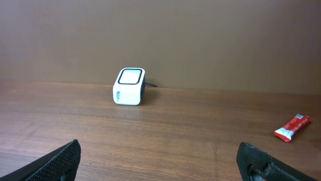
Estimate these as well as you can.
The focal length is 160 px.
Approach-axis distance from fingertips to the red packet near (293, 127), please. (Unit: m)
0.25m
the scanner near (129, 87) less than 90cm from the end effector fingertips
yes
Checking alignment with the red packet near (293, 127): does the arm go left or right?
right
